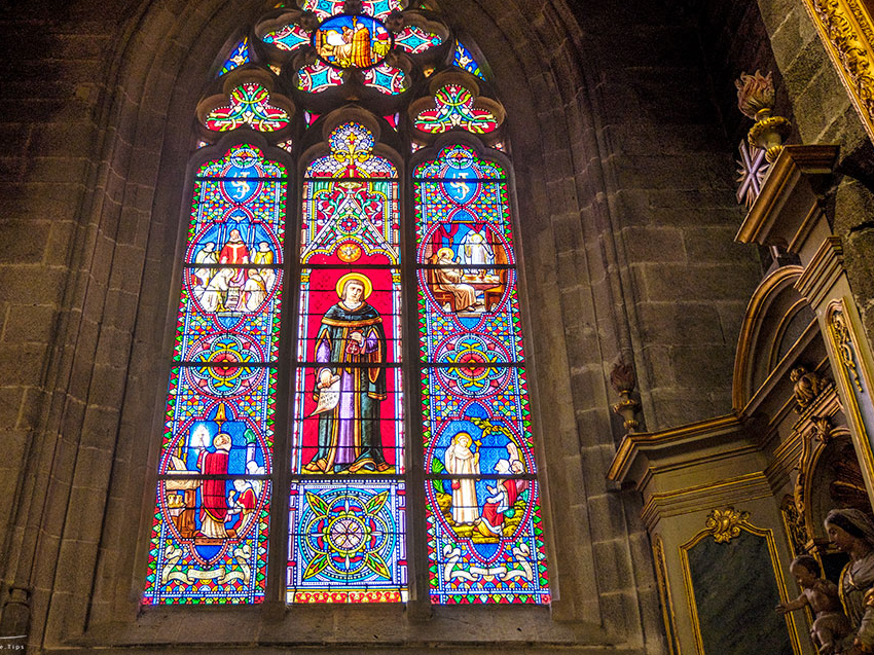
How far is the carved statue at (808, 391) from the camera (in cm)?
468.8
